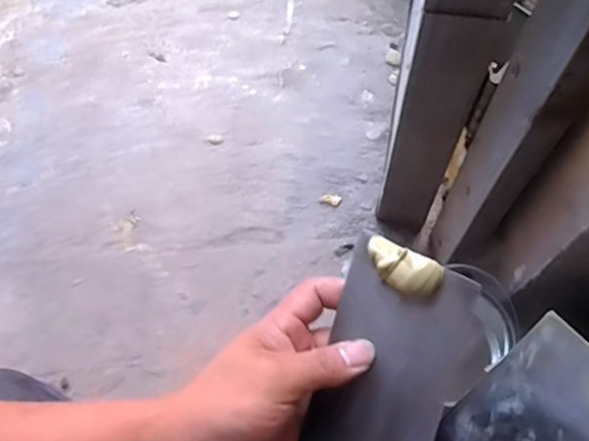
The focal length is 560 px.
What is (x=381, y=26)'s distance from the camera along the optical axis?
127.7 centimetres

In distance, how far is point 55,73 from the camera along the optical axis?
3.964ft

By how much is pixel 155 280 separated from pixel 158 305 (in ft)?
0.133

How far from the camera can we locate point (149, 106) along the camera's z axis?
3.685 feet

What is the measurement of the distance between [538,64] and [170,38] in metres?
0.965

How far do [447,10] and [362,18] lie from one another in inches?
32.95

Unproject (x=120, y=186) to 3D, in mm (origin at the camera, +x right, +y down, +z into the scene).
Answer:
(-307, -58, 1004)

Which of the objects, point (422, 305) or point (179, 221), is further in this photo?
point (179, 221)

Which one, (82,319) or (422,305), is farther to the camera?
(82,319)

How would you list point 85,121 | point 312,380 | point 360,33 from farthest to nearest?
point 360,33 → point 85,121 → point 312,380

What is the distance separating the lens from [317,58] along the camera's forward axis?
1190mm

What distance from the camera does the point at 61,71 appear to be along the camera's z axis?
3.977ft

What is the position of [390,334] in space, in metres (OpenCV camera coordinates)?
(0.054, 0.065, 0.311)

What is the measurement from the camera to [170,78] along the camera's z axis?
1.173 m

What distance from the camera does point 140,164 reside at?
1030 mm

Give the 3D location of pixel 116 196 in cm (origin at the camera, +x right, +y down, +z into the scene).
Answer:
(-30.9, -4.0, 98.8)

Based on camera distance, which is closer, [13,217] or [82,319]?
[82,319]

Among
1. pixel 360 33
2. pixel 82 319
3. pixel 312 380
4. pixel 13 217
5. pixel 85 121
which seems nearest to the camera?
pixel 312 380

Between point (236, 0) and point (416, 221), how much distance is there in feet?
2.557

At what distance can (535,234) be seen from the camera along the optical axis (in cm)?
65.2

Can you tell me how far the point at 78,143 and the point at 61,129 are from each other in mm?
57

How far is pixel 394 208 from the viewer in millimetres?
853

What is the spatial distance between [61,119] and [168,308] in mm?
469
